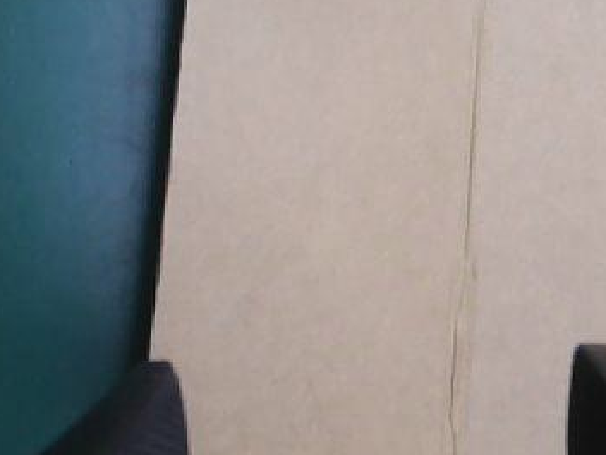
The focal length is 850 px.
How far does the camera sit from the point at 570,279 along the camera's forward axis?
29.4cm

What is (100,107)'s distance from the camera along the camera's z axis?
0.250m

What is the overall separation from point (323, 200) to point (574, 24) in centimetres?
11.7

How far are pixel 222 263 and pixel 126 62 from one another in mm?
66

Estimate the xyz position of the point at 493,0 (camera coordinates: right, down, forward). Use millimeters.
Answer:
(67, -80, 291)

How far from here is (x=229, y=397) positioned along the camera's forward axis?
0.255m

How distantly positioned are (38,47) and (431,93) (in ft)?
0.404

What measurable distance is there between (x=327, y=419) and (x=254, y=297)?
0.144 ft

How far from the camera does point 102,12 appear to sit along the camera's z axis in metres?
0.251

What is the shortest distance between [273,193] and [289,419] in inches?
2.72

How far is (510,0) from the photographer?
29.3 centimetres

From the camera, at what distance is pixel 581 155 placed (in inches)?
11.72

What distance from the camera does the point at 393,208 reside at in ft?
0.902

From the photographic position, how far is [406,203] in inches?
10.87

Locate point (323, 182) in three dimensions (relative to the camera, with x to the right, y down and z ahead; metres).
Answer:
(0.007, -0.014, 0.268)

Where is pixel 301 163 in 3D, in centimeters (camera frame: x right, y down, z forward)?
(-0.1, -2.0, 26.6)

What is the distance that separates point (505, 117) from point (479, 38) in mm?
29

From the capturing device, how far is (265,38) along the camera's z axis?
0.871 ft
